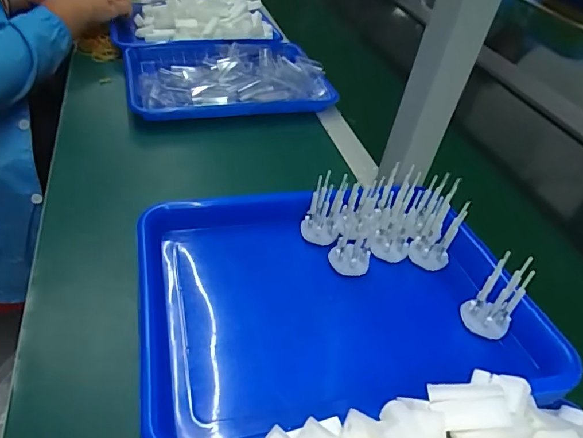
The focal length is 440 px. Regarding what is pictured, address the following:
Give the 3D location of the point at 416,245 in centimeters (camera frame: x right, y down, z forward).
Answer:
(12.6, 2.7, 46.0)

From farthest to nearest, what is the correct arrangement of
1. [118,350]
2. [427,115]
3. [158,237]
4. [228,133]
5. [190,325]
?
[118,350], [228,133], [427,115], [158,237], [190,325]

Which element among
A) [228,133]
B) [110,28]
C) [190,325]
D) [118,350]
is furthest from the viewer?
[110,28]

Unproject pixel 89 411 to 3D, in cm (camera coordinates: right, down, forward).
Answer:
(-36.1, 34.2, 75.5)

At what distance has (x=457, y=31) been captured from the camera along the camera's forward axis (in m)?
0.413

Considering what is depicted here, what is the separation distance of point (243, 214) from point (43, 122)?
1.915 feet

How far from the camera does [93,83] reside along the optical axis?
28.56 inches

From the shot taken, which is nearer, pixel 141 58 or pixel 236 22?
pixel 141 58

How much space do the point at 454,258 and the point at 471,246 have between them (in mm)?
20

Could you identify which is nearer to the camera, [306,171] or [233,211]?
[233,211]

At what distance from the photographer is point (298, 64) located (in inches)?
30.67

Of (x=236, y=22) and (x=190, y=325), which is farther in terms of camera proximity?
(x=236, y=22)

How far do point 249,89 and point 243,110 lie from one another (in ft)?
0.109

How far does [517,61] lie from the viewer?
93.94 inches

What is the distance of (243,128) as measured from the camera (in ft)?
2.274

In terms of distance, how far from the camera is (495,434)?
0.911ft

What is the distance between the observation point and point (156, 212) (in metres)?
0.425

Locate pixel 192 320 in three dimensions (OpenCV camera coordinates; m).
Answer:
(-0.084, 0.086, 0.366)

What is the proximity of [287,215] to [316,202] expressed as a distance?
3.8cm

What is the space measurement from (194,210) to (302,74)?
42.4 cm

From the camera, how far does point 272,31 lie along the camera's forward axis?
914 millimetres

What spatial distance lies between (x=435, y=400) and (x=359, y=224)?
0.207 m

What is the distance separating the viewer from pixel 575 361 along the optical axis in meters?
0.355
